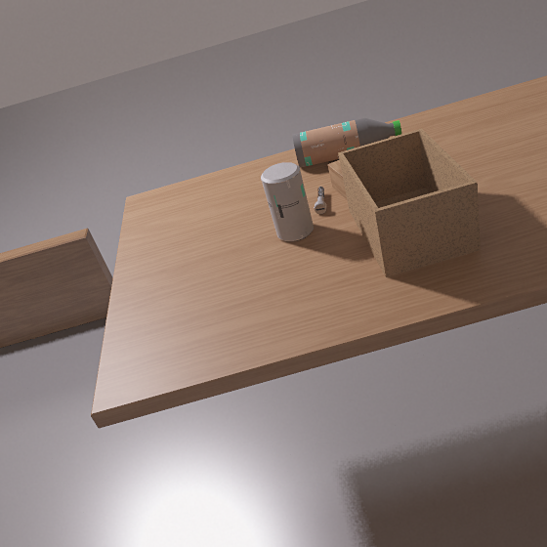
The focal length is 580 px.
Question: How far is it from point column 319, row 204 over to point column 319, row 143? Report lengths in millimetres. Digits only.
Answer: 193

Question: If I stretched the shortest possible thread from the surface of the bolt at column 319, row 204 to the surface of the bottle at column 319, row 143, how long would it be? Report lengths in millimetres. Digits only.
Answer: 109

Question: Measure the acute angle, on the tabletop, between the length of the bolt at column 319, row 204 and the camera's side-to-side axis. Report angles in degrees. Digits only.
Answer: 85

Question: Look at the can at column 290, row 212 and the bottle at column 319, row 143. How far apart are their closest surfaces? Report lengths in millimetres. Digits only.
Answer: 194

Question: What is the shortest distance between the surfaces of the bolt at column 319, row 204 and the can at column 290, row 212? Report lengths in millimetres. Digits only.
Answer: 25

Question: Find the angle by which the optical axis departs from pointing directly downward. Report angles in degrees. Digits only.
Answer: 56

